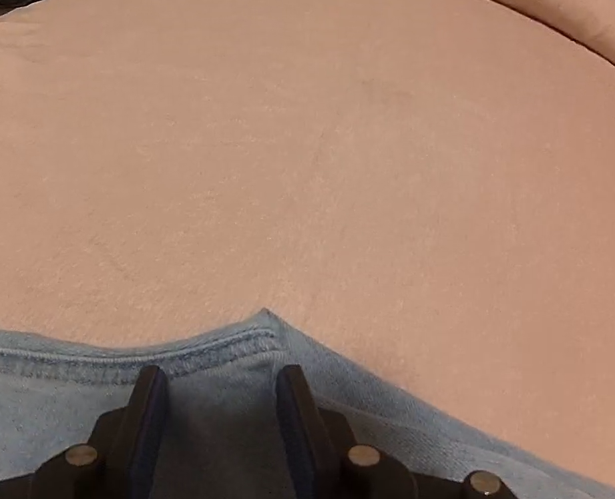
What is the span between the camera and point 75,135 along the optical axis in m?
0.176

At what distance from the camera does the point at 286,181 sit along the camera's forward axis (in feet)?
0.562

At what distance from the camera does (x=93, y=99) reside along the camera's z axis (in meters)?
0.194

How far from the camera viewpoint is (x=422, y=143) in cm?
20.0

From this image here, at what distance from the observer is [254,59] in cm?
22.9

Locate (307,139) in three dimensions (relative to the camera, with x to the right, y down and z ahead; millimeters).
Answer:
(1, -52, 189)

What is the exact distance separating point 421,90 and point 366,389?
0.610 feet

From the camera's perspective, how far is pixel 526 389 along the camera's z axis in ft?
0.434

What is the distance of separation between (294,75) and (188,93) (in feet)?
0.203

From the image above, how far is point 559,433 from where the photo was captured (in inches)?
4.87

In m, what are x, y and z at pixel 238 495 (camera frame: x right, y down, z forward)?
(-0.016, 0.067, 0.096)

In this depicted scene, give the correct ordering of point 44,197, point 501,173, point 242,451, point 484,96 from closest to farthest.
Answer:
1. point 242,451
2. point 44,197
3. point 501,173
4. point 484,96

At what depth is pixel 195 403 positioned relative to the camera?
0.110 metres

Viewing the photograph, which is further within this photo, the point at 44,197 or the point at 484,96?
the point at 484,96

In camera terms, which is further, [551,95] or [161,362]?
[551,95]

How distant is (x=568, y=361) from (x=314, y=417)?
0.120 m

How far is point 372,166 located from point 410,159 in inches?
0.86

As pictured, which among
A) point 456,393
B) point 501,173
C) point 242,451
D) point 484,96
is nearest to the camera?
point 242,451

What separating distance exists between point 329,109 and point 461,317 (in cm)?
12.3

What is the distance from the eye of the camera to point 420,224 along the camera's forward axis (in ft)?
0.552

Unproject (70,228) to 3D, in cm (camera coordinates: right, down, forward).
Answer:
(-9.4, -1.0, 14.4)

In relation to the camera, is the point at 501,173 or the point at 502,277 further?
the point at 501,173

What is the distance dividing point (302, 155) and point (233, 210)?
0.045 meters
